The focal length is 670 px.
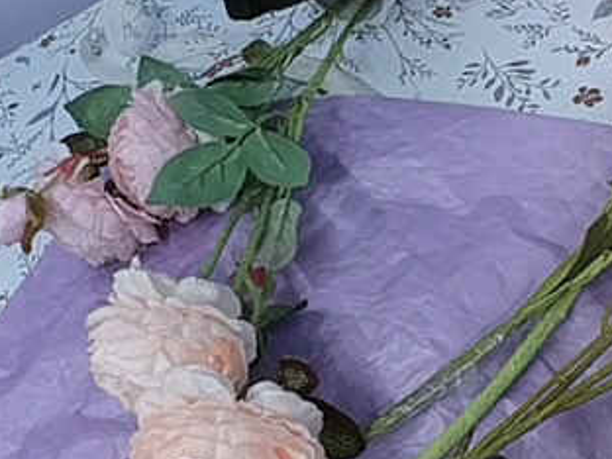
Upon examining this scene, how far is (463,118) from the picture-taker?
0.351 m

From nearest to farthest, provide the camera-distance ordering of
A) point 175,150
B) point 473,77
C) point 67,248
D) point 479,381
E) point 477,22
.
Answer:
point 479,381 < point 175,150 < point 67,248 < point 473,77 < point 477,22

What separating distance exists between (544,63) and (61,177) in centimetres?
28.1

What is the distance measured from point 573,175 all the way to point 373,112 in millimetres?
116

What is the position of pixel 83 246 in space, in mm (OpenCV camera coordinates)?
(-116, 10, 338)

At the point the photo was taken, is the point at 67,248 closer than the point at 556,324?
No

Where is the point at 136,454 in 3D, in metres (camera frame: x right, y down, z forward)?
(-0.061, 0.082, 0.228)

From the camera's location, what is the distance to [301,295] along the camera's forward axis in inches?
12.37

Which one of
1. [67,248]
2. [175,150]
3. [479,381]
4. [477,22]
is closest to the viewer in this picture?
[479,381]

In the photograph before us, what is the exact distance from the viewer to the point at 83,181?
334mm

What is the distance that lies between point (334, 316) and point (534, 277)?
3.60 inches

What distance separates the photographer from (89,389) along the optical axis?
310mm

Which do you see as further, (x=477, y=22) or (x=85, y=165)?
(x=477, y=22)

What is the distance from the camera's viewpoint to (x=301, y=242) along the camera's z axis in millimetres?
331

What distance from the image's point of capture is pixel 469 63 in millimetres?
385

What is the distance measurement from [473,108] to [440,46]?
0.071 metres

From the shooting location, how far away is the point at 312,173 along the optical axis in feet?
1.159

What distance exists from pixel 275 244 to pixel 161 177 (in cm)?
6.2

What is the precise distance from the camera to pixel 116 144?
0.323 m

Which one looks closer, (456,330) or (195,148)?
(456,330)

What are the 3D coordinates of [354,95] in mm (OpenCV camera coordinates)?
(29, -81, 397)

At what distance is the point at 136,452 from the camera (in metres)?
0.228

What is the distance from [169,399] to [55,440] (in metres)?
0.106
